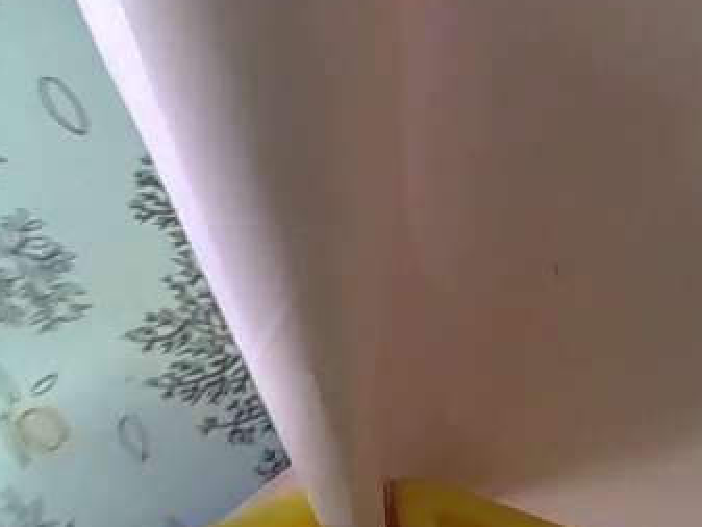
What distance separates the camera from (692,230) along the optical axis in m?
0.10

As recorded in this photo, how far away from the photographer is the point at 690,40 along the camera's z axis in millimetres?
92

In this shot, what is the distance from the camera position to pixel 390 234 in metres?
0.10

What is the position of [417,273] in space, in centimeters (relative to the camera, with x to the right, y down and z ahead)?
(0.9, 0.1, 10.8)

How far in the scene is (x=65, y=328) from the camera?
4.58 inches

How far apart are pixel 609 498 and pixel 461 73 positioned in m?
0.07

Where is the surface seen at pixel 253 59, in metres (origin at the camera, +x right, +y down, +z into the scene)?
(-0.011, -0.024, 0.093)

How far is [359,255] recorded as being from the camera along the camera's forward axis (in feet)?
0.34

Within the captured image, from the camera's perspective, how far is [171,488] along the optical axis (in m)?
0.13

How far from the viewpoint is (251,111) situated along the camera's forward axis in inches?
3.74

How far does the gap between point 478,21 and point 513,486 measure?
0.07m

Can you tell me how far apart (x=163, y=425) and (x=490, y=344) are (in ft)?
0.16

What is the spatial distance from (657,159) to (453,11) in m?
0.03

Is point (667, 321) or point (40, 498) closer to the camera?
point (667, 321)

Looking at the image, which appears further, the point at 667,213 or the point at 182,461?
the point at 182,461

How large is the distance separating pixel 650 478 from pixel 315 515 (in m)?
0.06

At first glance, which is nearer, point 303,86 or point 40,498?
point 303,86

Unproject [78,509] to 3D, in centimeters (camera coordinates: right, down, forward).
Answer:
(-4.3, 3.9, 13.3)

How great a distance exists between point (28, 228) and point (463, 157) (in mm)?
58

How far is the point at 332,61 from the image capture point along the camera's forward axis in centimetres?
9.4

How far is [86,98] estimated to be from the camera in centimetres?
10.0
